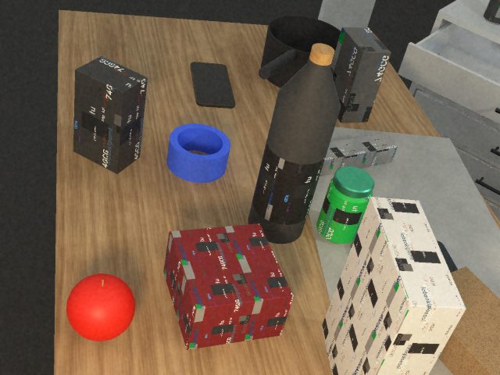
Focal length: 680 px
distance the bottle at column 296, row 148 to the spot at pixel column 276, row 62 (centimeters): 36.1
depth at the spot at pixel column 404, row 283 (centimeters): 68.1
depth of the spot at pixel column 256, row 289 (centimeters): 85.4
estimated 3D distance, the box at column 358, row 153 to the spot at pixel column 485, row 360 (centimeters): 45.3
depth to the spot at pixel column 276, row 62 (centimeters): 124.8
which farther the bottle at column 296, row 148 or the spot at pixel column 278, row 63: spot at pixel column 278, row 63
